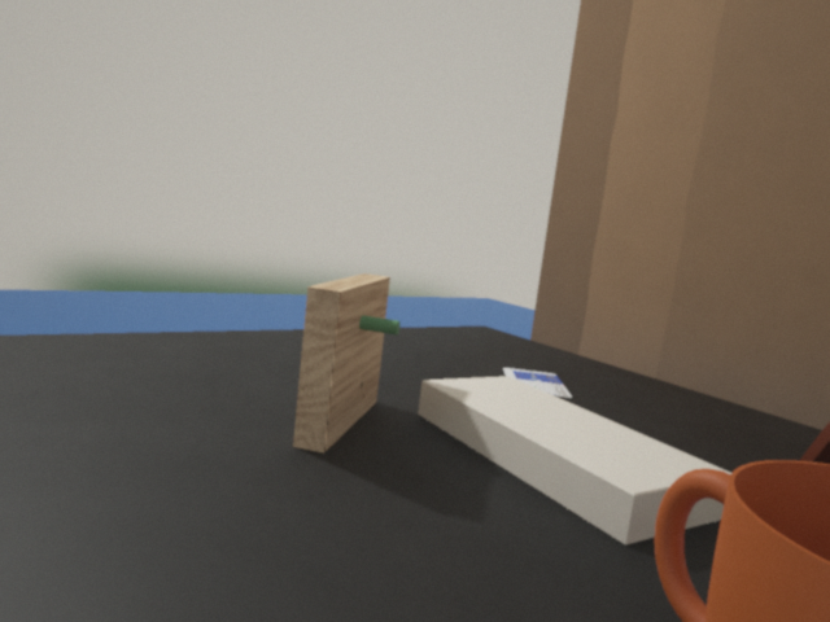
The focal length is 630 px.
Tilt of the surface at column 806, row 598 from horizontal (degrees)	90
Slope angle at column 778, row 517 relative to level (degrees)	89
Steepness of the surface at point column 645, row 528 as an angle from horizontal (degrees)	90
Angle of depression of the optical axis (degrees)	9
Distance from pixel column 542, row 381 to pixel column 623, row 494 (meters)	0.30
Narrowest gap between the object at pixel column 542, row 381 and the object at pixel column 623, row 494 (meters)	0.06
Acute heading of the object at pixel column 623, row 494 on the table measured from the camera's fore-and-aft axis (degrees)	32
